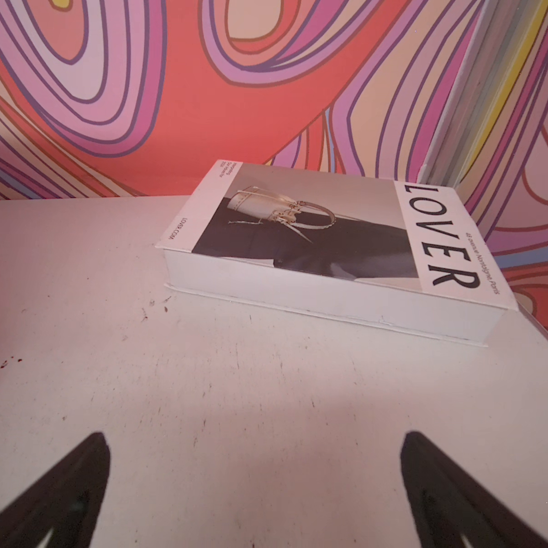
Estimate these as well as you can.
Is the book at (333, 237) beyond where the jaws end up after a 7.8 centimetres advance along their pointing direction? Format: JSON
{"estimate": true}
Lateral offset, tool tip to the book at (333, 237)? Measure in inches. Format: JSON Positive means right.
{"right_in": 2.4}
